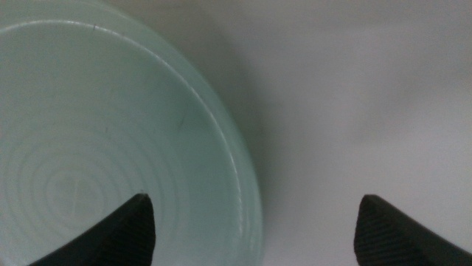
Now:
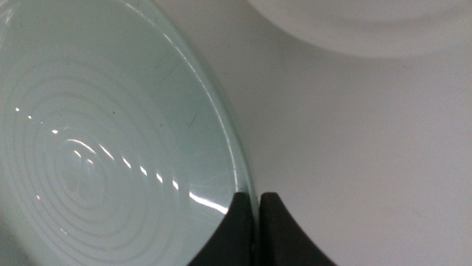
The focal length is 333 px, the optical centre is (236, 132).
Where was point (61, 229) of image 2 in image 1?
out of view
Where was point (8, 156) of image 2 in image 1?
out of view
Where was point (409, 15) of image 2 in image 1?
out of view
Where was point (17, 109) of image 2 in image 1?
out of view
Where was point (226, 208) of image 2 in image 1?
on the gripper
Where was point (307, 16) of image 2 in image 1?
out of view
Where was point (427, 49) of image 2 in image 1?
out of view
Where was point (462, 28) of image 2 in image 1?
out of view
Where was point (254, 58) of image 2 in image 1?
out of view
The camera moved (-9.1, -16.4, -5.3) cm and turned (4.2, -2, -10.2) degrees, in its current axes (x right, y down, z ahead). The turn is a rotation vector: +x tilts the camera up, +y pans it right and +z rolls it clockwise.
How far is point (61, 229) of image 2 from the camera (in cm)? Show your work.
In image 1: out of view, so can't triangulate
Depth by eye ≈ 17.8 cm
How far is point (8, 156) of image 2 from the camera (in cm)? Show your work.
In image 1: out of view, so can't triangulate
Depth by eye ≈ 16.6 cm
